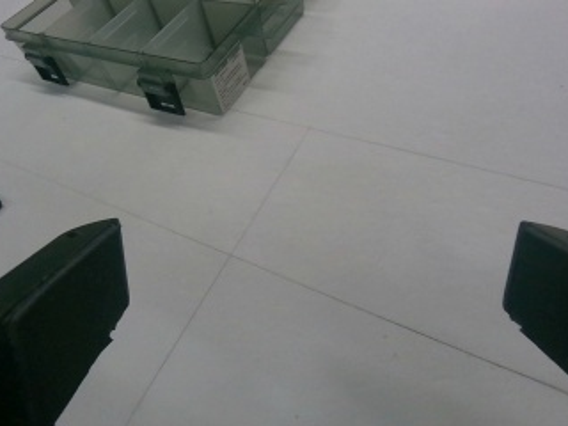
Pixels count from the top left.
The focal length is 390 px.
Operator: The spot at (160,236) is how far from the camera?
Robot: approx. 8.1 in
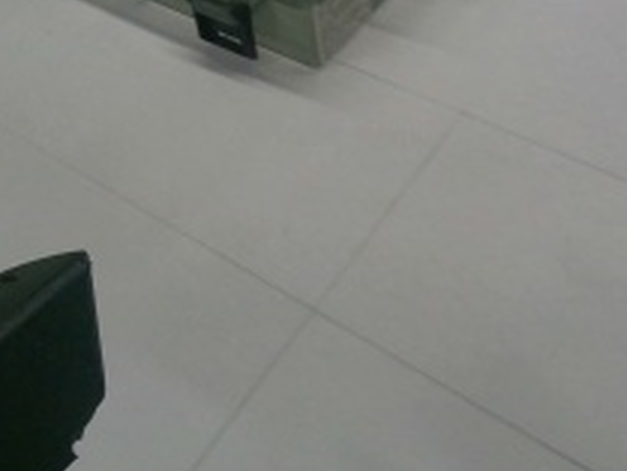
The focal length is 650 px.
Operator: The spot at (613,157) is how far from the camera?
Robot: approx. 8.5 in
